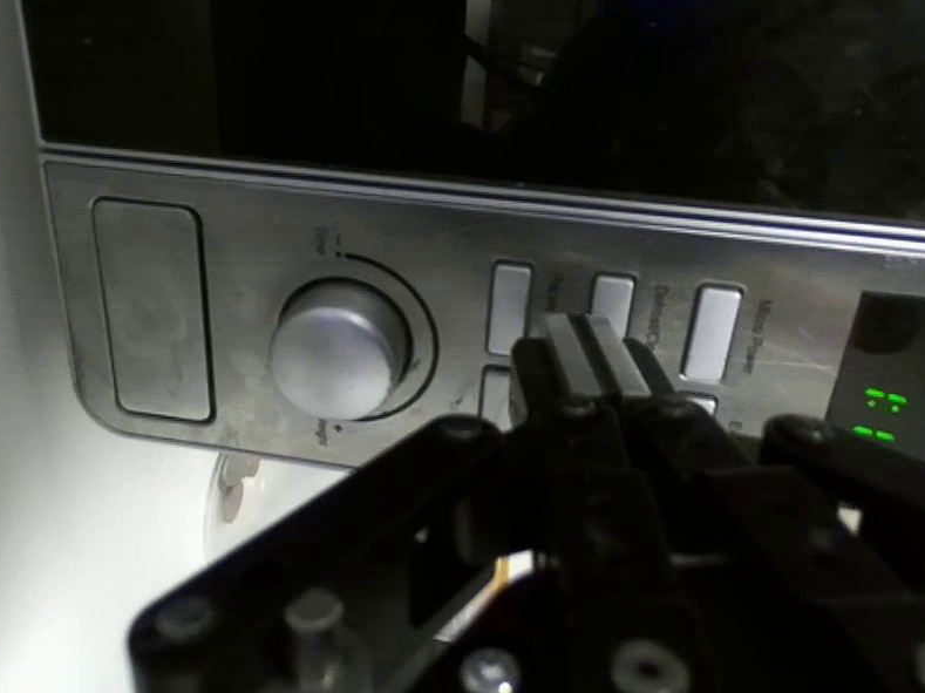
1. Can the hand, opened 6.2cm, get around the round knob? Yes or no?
yes
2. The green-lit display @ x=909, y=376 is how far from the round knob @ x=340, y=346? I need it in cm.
The vector from the round knob to the green-lit display has a length of 12.1cm.
